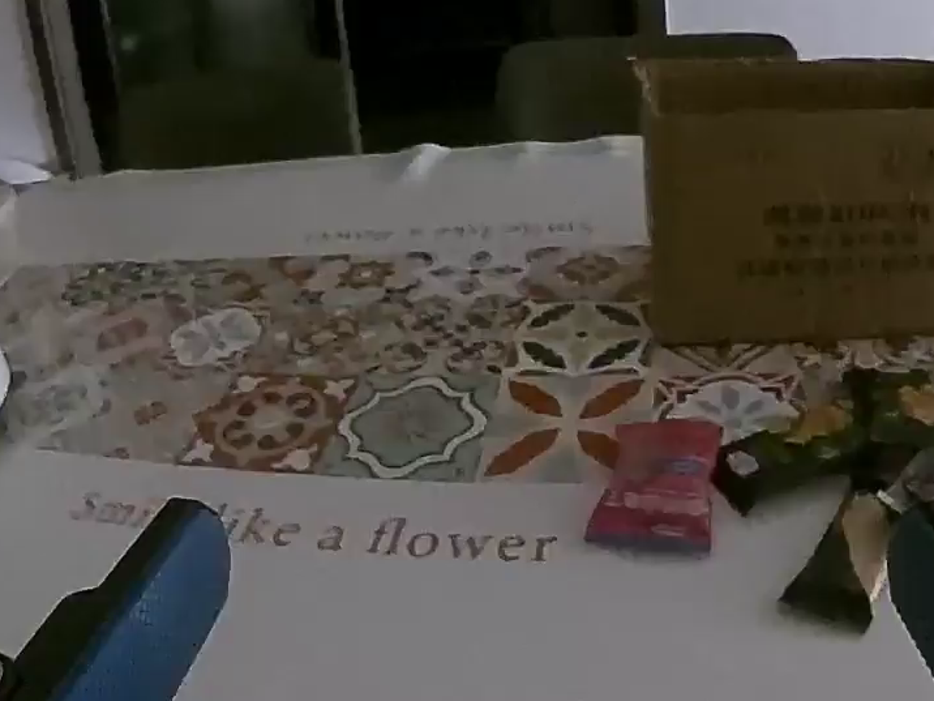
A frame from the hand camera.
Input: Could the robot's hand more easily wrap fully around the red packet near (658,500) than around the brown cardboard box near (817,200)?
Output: yes
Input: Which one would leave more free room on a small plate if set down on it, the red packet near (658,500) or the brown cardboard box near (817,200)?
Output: the red packet
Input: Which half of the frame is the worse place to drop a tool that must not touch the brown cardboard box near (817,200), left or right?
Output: right
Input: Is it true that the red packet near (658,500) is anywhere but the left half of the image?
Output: yes
